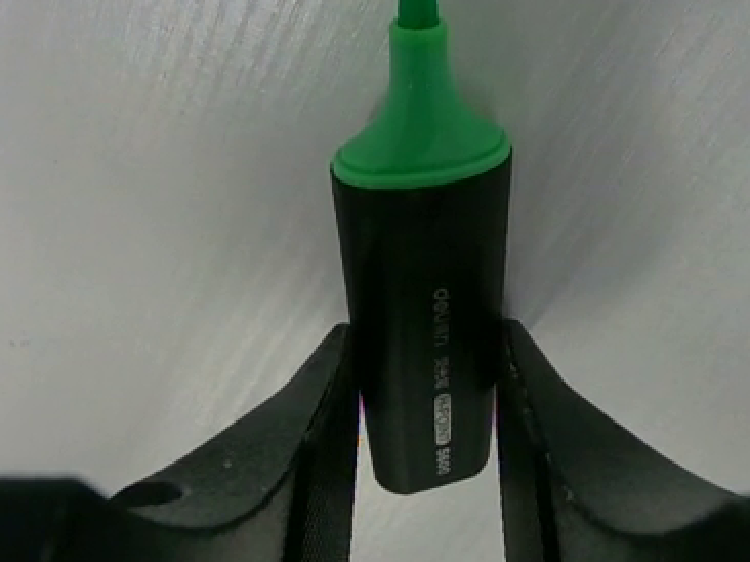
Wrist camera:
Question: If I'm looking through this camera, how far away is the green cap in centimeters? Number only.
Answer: 12

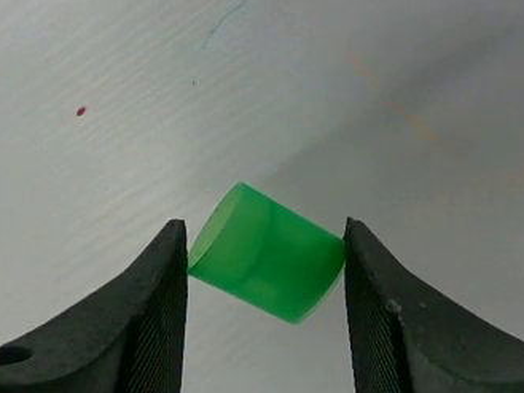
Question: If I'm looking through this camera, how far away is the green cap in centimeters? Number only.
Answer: 15

